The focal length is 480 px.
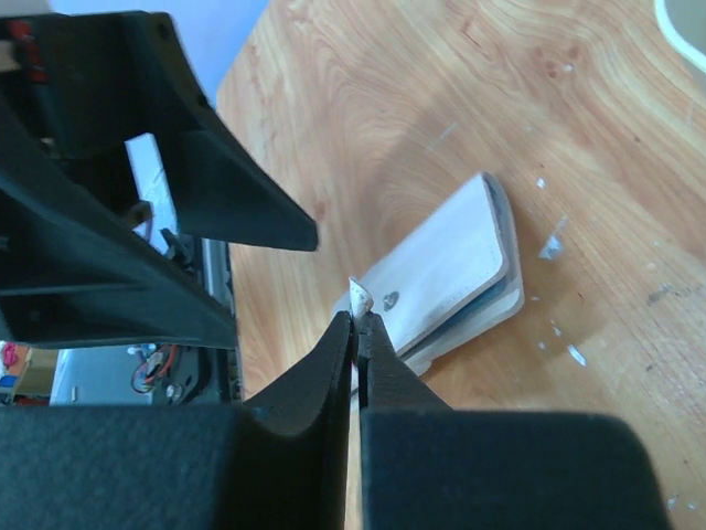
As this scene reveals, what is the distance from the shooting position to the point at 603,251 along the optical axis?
0.160 meters

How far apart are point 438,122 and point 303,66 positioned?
20.4cm

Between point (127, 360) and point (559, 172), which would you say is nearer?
point (559, 172)

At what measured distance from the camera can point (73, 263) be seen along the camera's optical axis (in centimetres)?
16.8

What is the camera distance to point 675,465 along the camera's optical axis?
0.127m

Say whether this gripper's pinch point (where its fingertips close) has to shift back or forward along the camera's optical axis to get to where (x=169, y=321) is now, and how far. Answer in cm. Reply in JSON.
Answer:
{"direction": "forward", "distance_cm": 2.3}

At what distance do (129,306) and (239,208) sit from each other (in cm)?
7.1

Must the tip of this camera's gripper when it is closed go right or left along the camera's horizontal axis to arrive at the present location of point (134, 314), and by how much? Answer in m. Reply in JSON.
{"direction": "left", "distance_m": 0.081}

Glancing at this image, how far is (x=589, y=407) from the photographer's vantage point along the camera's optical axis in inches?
5.88

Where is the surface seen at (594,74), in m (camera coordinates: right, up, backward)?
(0.096, 0.076, -0.181)

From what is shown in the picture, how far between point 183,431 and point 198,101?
20.9 centimetres

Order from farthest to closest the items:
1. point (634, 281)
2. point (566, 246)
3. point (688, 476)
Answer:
point (566, 246) > point (634, 281) > point (688, 476)

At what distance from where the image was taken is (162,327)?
175 millimetres

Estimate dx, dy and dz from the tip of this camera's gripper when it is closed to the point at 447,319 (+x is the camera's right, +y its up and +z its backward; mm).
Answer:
(31, -1, -18)

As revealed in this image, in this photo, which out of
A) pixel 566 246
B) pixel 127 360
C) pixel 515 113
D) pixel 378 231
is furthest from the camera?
pixel 127 360

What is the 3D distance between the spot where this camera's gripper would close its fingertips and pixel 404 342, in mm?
28

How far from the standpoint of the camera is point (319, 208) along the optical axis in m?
0.320

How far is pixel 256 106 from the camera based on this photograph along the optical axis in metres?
0.469

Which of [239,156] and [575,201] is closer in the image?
[575,201]

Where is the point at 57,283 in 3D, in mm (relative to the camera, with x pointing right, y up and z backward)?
(-100, -6, -166)

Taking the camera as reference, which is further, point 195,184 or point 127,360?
point 127,360

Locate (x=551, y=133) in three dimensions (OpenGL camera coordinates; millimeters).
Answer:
(82, 54, -190)

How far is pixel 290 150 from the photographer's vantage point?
1.248ft

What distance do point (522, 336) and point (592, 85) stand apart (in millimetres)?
103

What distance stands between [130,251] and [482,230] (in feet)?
0.398

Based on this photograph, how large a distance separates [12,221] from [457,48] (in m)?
0.218

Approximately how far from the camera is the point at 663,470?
5.07 inches
